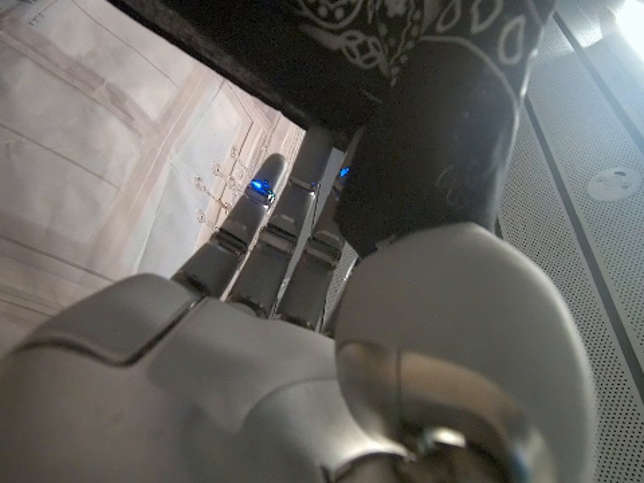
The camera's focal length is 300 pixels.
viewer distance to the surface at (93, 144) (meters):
0.354
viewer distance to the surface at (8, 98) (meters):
0.310
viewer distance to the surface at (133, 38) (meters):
0.430
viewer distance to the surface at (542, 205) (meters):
1.064
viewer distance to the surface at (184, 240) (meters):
0.434
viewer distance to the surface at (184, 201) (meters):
0.449
